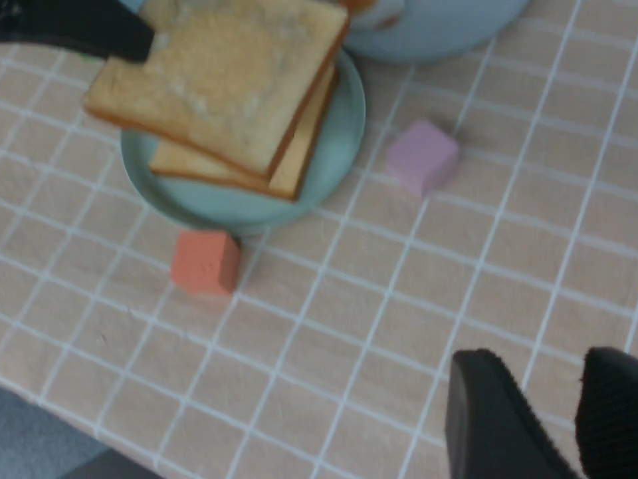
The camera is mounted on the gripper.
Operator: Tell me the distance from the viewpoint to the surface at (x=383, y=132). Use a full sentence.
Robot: The surface at (x=383, y=132) appears at a camera distance of 44.5 centimeters.
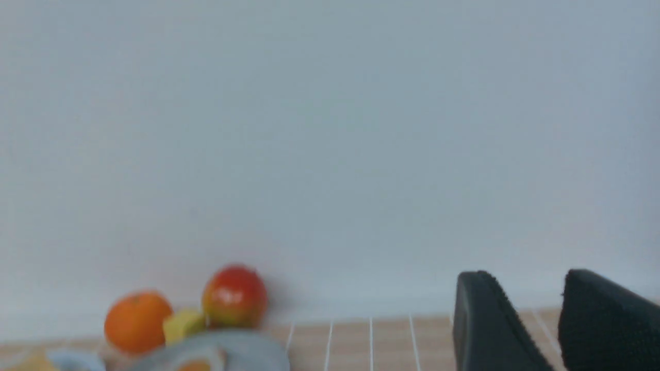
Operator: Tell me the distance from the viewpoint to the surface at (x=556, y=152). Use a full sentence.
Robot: The surface at (x=556, y=152) appears at a camera distance of 54.5 centimeters.
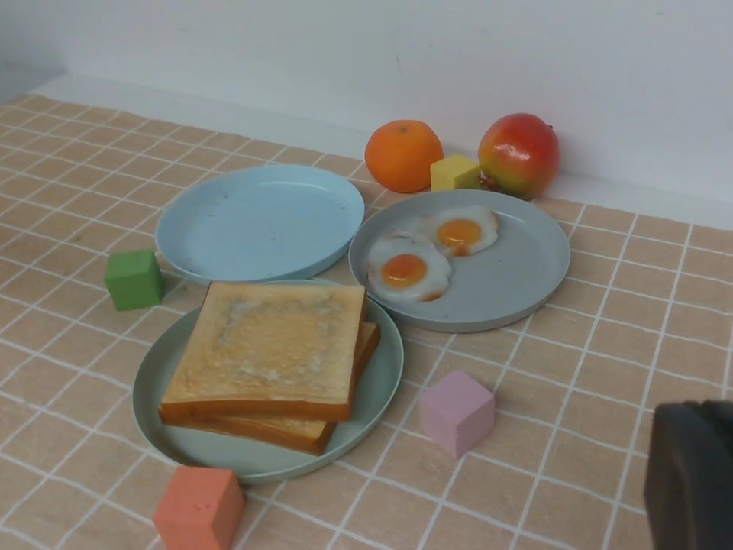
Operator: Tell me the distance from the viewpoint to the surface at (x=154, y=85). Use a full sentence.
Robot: The surface at (x=154, y=85) appears at a camera distance of 92.8 centimeters.
